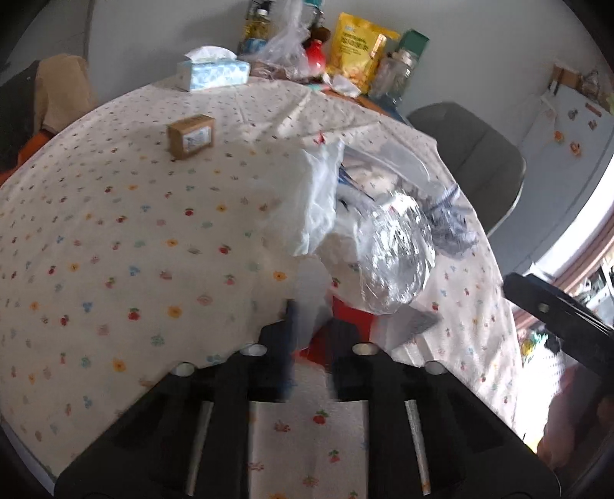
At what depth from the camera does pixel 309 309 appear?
0.381 feet

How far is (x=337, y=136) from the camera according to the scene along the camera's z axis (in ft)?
1.047

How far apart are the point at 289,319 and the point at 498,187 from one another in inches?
29.59

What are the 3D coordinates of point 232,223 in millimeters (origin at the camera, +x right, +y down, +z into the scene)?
(-53, -16, 164)

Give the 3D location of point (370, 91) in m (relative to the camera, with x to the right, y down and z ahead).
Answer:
(0.226, -0.551, 0.690)

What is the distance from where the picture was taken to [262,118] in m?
0.308

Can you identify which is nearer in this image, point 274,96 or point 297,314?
point 297,314

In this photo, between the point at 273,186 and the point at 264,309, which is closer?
the point at 264,309

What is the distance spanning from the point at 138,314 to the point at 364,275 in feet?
0.431

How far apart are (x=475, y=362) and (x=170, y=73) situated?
1320 mm

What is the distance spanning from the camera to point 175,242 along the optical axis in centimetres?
14.1

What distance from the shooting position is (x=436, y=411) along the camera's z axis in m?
0.046

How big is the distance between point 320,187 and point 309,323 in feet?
0.227

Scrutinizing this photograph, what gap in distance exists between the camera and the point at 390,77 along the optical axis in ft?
2.053

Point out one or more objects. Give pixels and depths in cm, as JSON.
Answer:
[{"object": "white bag", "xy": [311, 204], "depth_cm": 11.2}]

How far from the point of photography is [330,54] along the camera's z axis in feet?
1.924

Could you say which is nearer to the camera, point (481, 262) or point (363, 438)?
point (363, 438)

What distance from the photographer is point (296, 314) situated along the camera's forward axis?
0.110 metres
